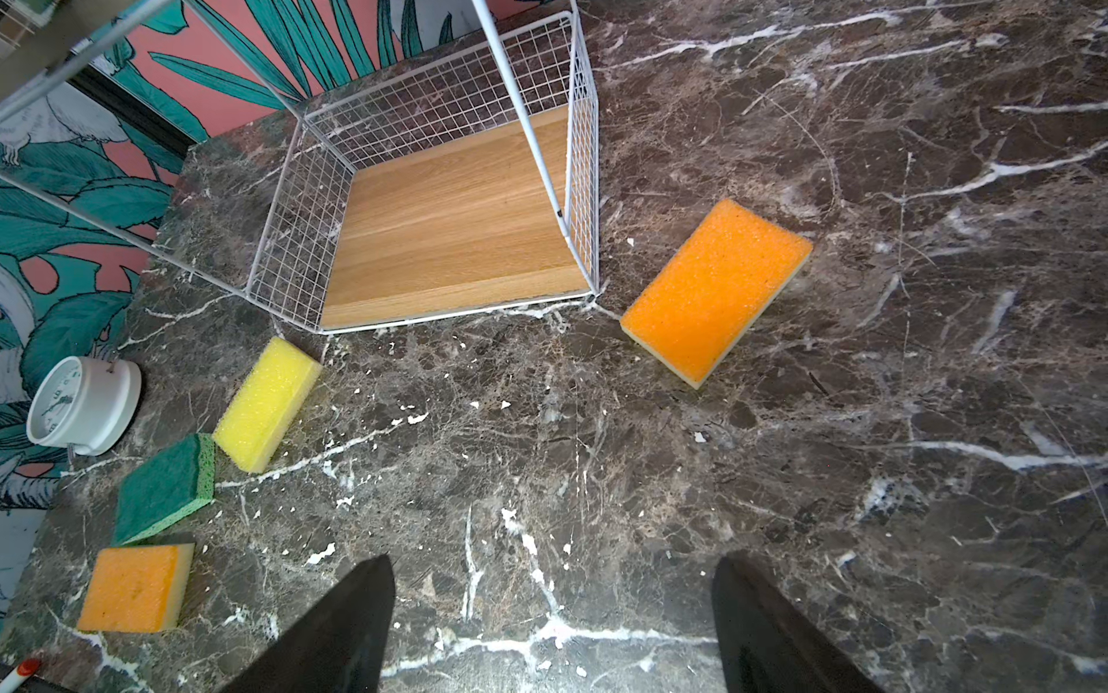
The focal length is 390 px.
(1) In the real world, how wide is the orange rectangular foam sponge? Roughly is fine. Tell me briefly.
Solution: The orange rectangular foam sponge: about 7 centimeters.
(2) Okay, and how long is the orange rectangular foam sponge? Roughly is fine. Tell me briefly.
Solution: 12 centimeters or so.
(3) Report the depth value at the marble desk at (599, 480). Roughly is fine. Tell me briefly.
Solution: Maybe 28 centimeters.
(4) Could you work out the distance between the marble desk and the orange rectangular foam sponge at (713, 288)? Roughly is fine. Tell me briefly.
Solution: My estimate is 15 centimeters.
